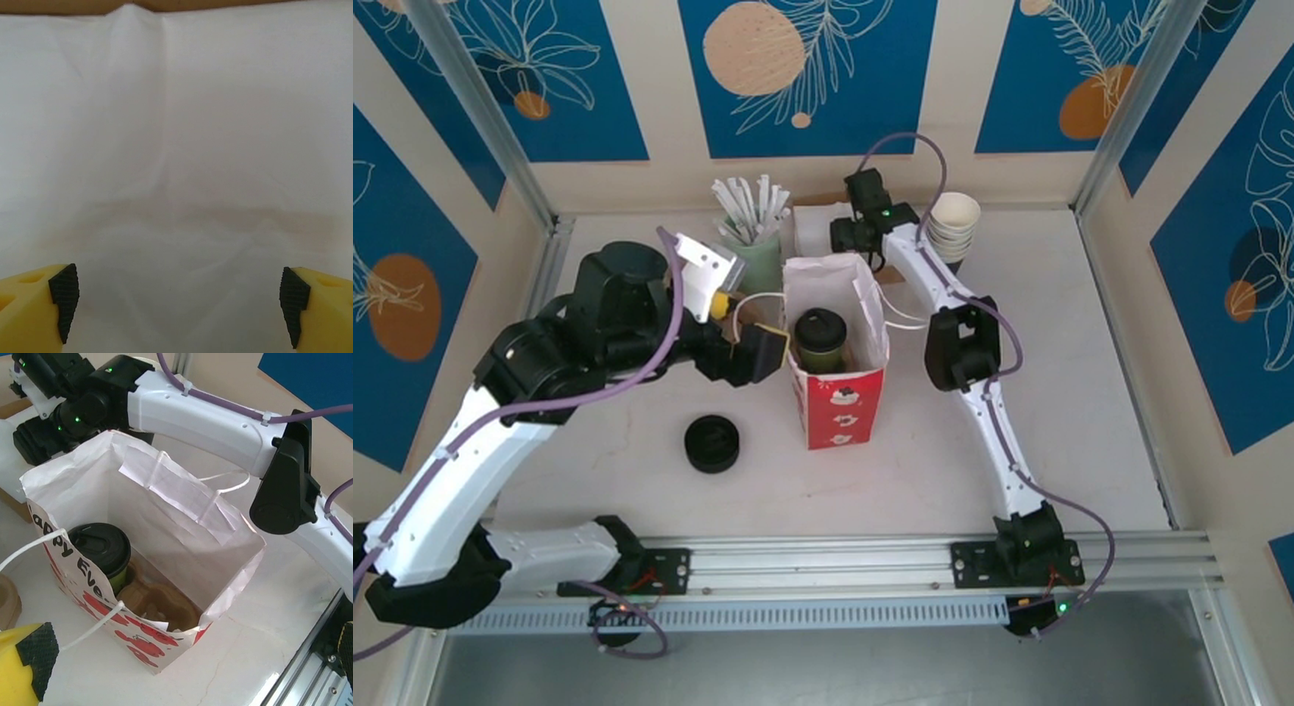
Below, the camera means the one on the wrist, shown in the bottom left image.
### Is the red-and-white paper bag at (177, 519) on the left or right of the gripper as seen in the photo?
left

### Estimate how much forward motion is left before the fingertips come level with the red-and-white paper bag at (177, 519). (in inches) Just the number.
9.7

